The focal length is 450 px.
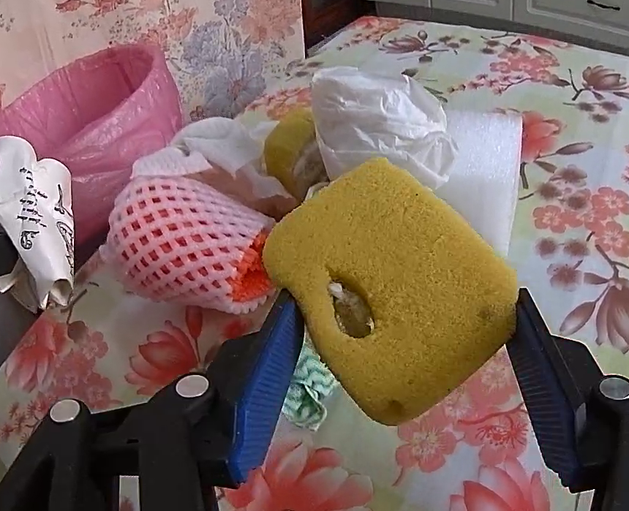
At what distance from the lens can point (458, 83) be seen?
38.3 cm

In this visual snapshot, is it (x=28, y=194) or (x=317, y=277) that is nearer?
(x=317, y=277)

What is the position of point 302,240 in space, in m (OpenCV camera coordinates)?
(-0.003, -0.004, 0.123)

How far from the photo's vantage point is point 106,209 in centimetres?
35.0

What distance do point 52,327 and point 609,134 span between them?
46.8cm

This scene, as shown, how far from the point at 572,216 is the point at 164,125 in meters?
0.346

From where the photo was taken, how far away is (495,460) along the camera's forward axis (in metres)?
0.186

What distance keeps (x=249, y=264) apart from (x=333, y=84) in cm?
10.1

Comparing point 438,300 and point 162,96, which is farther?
point 162,96

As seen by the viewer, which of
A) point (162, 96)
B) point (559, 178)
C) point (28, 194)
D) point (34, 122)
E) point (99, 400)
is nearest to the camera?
point (28, 194)

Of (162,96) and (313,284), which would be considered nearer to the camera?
(313,284)

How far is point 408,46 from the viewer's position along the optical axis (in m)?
0.450

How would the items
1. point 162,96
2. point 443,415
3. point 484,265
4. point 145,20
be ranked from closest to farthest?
point 484,265
point 443,415
point 162,96
point 145,20

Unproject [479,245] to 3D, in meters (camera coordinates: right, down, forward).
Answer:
(0.042, -0.002, 0.112)

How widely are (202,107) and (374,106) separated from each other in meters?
0.532

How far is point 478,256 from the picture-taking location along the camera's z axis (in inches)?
4.34

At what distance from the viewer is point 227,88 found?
0.691 m

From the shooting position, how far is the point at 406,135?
0.644 feet

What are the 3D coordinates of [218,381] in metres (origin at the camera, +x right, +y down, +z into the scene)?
(-0.019, 0.025, 0.085)

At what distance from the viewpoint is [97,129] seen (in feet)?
1.033

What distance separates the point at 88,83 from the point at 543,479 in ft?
1.885

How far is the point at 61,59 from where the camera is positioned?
0.478 metres

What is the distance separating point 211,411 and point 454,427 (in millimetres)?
160
